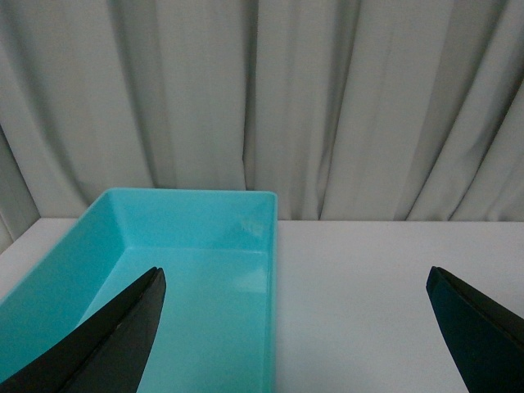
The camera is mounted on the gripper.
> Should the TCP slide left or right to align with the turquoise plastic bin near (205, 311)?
left
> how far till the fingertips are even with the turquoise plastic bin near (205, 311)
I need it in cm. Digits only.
20.2
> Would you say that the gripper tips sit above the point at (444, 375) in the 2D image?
yes
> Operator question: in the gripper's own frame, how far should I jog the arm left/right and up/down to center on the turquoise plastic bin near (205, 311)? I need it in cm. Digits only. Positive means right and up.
(-7.7, -24.8)
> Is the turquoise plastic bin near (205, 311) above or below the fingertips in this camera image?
below
